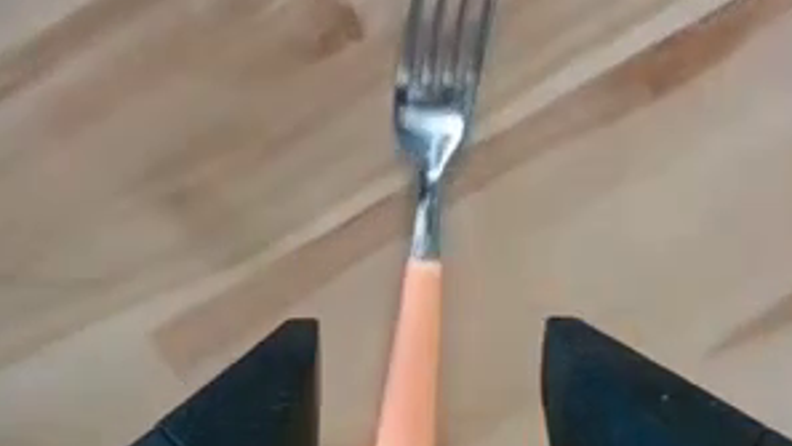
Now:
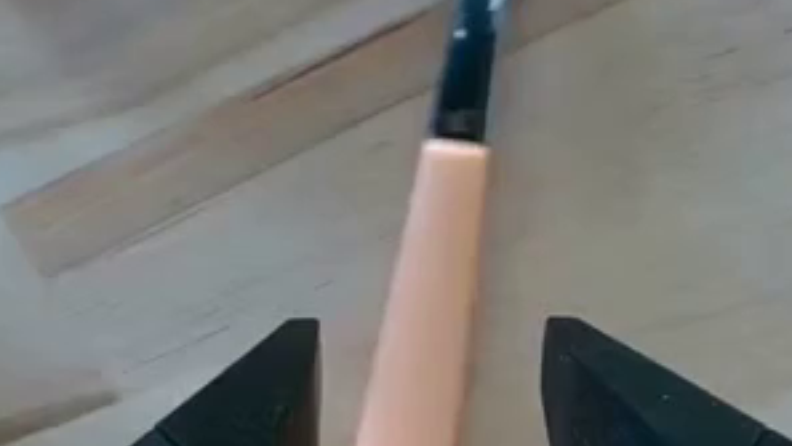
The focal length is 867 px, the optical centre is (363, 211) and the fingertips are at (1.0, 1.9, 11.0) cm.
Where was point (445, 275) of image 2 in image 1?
[425, 336]
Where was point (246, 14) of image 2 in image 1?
[298, 206]
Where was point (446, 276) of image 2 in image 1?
[426, 336]
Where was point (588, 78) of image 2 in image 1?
[486, 219]
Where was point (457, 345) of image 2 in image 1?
[433, 371]
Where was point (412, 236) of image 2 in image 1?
[405, 315]
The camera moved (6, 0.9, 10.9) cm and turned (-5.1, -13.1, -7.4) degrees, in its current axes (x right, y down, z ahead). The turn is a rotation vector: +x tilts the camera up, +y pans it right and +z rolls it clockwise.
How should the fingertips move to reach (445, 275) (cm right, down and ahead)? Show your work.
Same point in image 1: (425, 336)
Lens distortion: small
Without the rotation = (425, 336) rotated by (5.1, 13.1, 7.4) degrees = (617, 282)
Disparity in x = 617 - 445 = 172 px
Pixels from centre = 617 - 363 = 254 px
Depth = (focal length * move right - pixels from centre * move ahead) / disparity = (867 * 6 - 254 * 10.9) / 172 = (5202 - 2768.6) / 172 = 2433.4 / 172 = 14.1 cm
Right of the camera = (x - centre x) * depth / focal length = (445 - 363) * 14.1 / 867 = 1.3 cm
Down from the camera = (y - centre y) * depth / focal length = (275 - 211) * 14.1 / 867 = 1.0 cm
From the fingertips = (right, down, depth) - fingertips = (1.3, 1.0, 14.1) - (1.0, 1.9, 11.0) = (0.3, -0.9, 3.1) cm
Between the fingers? no
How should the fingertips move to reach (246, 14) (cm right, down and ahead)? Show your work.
Same point in image 1: (298, 206)
Lens distortion: small
Without the rotation = (298, 206) rotated by (5.1, 13.1, 7.4) degrees = (503, 133)
Disparity in x = 503 - 246 = 257 px
Pixels from centre = 503 - 363 = 140 px
Depth = (focal length * move right - pixels from centre * move ahead) / disparity = (867 * 6 - 140 * 10.9) / 257 = (5202 - 1526) / 257 = 3676 / 257 = 14.3 cm
Right of the camera = (x - centre x) * depth / focal length = (246 - 363) * 14.3 / 867 = -1.9 cm
Down from the camera = (y - centre y) * depth / focal length = (14 - 211) * 14.3 / 867 = -3.2 cm
From the fingertips = (right, down, depth) - fingertips = (-1.9, -3.2, 14.3) - (1.0, 1.9, 11.0) = (-2.9, -5.1, 3.3) cm
Between the fingers? no
